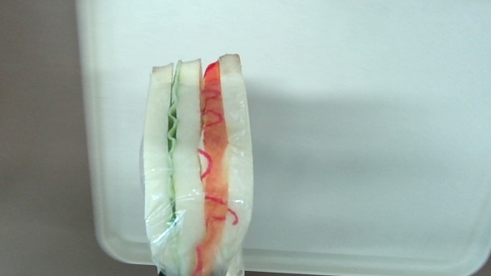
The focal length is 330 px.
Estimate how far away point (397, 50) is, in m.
0.264
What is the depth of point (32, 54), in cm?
27.1
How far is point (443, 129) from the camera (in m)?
0.285
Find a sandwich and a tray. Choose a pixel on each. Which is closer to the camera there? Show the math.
Sandwich: at (195, 188), depth ~ 11.8 cm
Tray: at (356, 120), depth ~ 28.4 cm
Comparison: 11.8 < 28.4
Closer: sandwich
